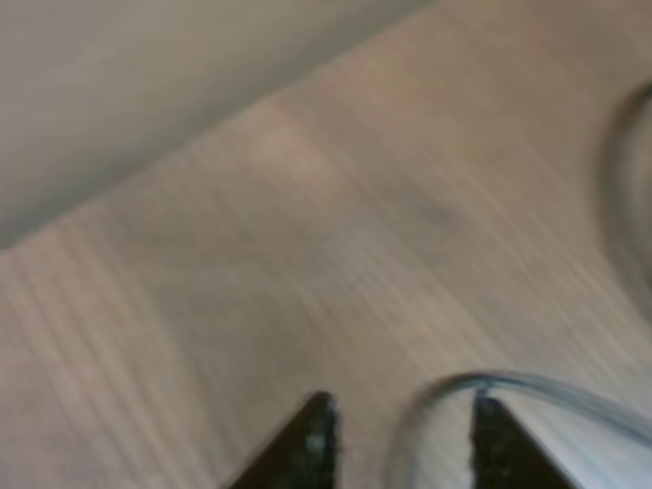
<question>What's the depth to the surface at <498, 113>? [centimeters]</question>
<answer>24.2</answer>
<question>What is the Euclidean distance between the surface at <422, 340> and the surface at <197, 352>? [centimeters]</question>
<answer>8.7</answer>
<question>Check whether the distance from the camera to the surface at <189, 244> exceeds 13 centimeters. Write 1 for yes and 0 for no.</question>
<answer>1</answer>
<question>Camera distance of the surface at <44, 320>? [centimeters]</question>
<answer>23.2</answer>
